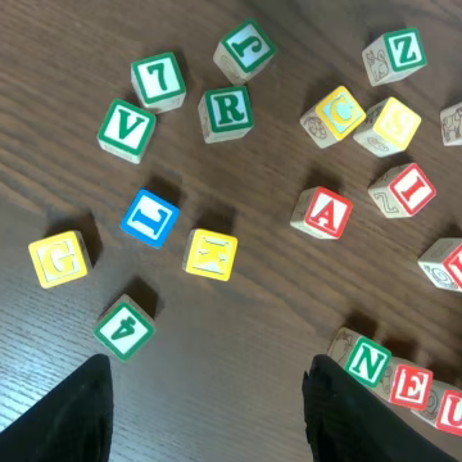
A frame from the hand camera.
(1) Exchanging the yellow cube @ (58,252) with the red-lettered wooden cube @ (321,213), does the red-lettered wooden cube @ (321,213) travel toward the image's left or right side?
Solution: Left.
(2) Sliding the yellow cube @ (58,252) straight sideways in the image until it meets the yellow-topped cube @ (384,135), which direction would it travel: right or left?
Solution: Right.
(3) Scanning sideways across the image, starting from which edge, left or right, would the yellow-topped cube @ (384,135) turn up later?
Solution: Left.
